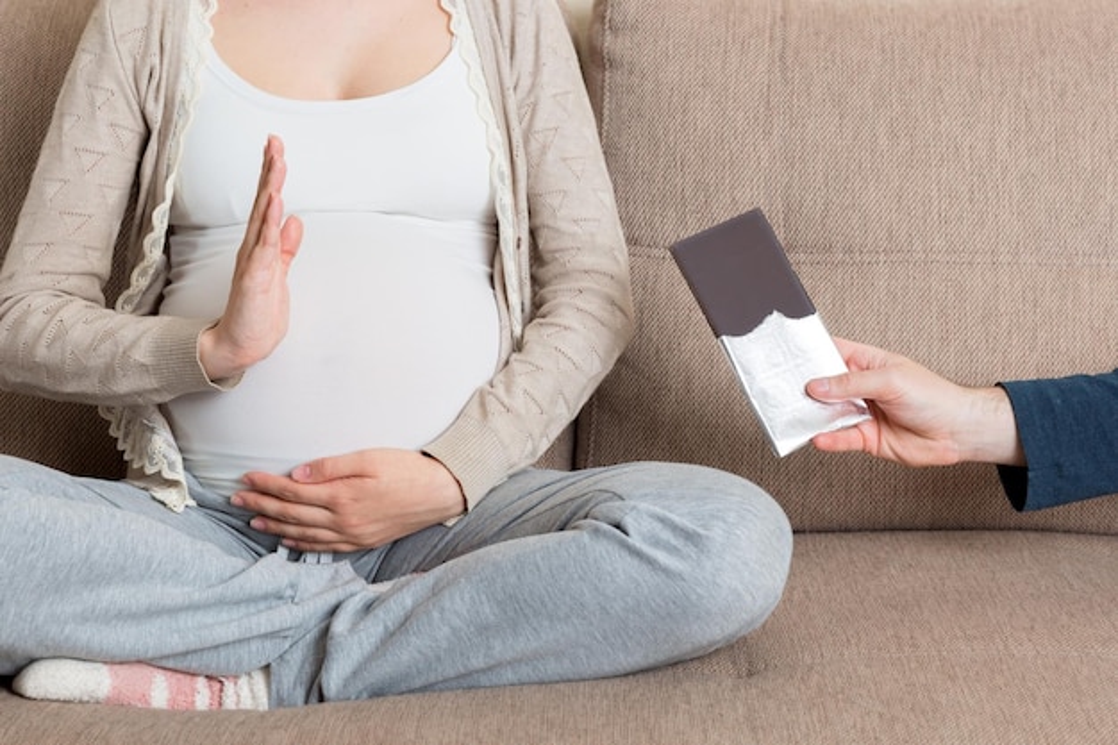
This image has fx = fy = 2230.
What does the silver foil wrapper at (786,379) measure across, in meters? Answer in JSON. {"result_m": 0.071}
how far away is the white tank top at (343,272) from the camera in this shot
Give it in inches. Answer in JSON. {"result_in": 68.0}
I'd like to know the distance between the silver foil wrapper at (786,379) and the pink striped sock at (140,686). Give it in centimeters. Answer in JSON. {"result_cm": 50.0}
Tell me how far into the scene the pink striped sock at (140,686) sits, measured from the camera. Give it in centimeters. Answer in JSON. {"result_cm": 152.6}
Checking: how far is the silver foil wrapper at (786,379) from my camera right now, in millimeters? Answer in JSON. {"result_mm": 1594}
